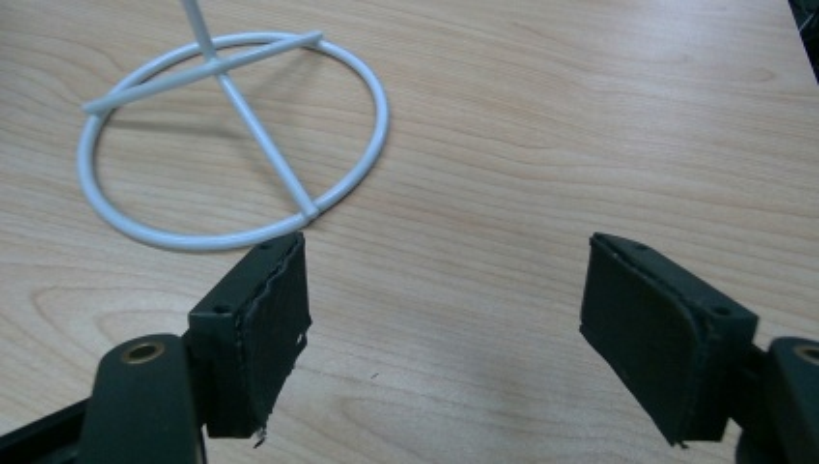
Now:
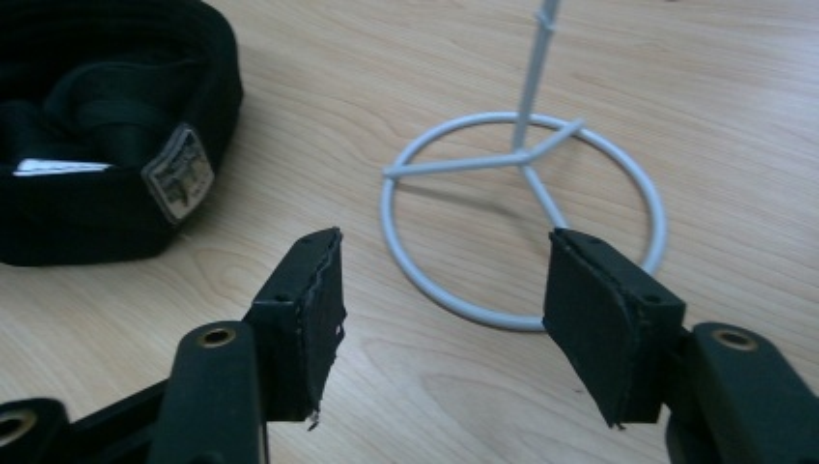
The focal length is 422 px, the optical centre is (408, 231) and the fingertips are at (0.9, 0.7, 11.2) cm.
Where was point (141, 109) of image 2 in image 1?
out of view
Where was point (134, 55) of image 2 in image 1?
out of view
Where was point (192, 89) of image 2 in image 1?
out of view
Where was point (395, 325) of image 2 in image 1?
[77, 269]
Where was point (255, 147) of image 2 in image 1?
out of view
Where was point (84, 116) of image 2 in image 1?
out of view
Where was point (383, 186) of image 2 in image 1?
[86, 124]
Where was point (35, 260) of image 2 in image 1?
out of view
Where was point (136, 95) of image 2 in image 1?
out of view
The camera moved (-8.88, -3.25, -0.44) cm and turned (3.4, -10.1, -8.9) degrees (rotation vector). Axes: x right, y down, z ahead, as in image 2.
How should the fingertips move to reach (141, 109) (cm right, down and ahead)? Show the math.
Same point in image 1: out of view, so can't triangulate
Depth ≈ 21.6 cm
Right of the camera = (x - centre x) * depth / focal length = (141 - 408) * 21.6 / 422 = -13.7 cm
Down from the camera = (y - centre y) * depth / focal length = (109 - 231) * 21.6 / 422 = -6.2 cm
From the fingertips = (right, down, depth) - fingertips = (-13.7, -6.2, 21.6) - (0.9, 0.7, 11.2) = (-14.6, -6.9, 10.4) cm
Would closing now pinch that exact spot? no
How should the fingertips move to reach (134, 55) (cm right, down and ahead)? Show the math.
Same point in image 1: out of view, so can't triangulate
Depth ≈ 26.4 cm
Right of the camera ≈ -17.4 cm
Down from the camera ≈ -11.2 cm
From the fingertips = (right, down, depth) - fingertips = (-17.4, -11.2, 26.4) - (0.9, 0.7, 11.2) = (-18.3, -11.9, 15.2) cm
Would closing now pinch that exact spot? no
